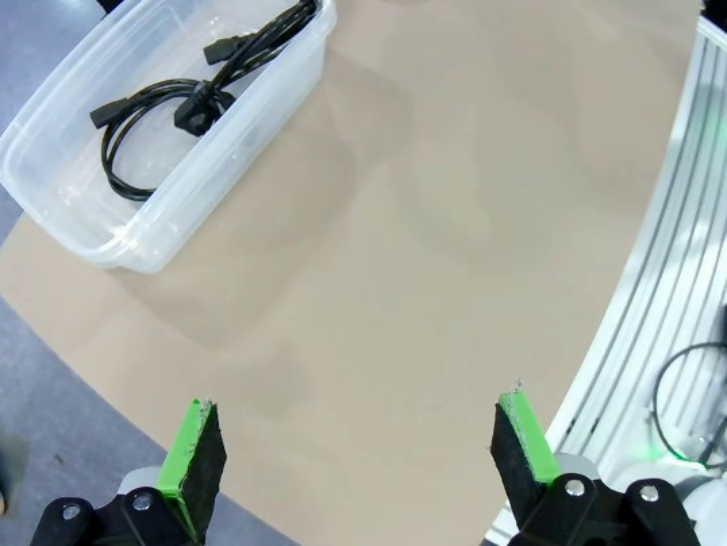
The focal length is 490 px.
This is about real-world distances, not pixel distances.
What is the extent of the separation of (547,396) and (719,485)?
0.217m

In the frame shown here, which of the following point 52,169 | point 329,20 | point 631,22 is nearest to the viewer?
point 329,20

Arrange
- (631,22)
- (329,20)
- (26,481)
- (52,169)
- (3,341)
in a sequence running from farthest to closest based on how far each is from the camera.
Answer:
(3,341) → (26,481) → (631,22) → (52,169) → (329,20)

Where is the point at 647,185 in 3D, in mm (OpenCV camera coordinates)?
(321, -99, 484)

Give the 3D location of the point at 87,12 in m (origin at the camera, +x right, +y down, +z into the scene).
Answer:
(-1.210, -1.152, 1.701)

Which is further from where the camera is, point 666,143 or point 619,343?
point 619,343

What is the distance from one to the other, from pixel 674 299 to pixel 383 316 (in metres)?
0.451

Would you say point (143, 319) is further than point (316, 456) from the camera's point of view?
Yes

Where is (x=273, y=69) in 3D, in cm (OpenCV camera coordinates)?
(-7.5, -17.1, 38.4)

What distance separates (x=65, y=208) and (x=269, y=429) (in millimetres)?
310

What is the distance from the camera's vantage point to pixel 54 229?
0.339m

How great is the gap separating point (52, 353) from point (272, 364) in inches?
50.40

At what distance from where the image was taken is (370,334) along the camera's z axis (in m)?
0.438

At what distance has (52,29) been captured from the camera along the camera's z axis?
5.540 ft

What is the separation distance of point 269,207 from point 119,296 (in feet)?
0.578

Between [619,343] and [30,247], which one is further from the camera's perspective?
[619,343]

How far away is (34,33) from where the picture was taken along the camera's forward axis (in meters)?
1.689

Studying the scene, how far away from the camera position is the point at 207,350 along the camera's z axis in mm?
433

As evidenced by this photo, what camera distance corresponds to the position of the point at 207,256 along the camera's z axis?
458 mm

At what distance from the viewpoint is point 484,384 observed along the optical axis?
16.77 inches

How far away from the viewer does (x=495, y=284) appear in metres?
0.451

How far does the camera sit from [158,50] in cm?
49.0

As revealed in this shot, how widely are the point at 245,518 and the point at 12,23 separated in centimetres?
240.1
